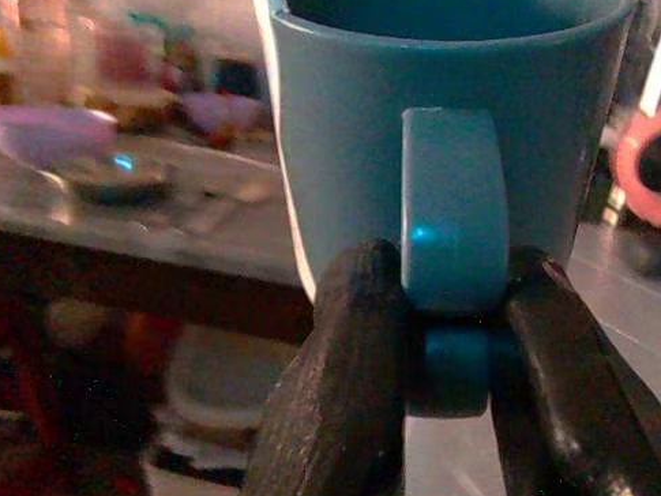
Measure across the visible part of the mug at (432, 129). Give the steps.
Physical span ~ 7.3 cm
Edges: (274, 111), (596, 148)
Span in pixels = sqrt((596 - 274)**2 + (148 - 111)**2) = 324 px
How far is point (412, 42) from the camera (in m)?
0.093
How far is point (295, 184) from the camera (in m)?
0.129
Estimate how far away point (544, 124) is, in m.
0.104
